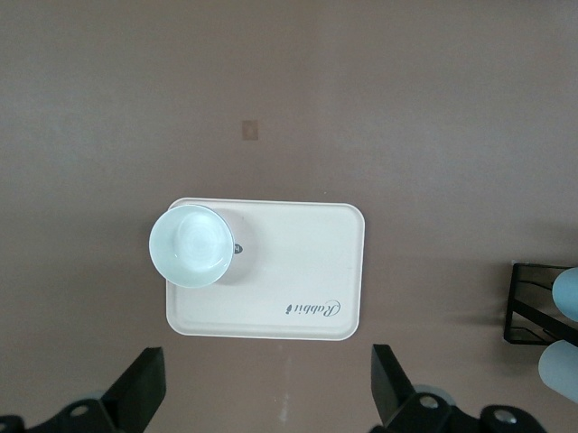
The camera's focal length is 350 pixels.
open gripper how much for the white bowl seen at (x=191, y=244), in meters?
0.120

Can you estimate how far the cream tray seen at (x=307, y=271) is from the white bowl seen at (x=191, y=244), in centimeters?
18.7

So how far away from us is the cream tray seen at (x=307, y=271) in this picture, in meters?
0.558

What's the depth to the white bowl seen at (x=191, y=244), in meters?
0.538

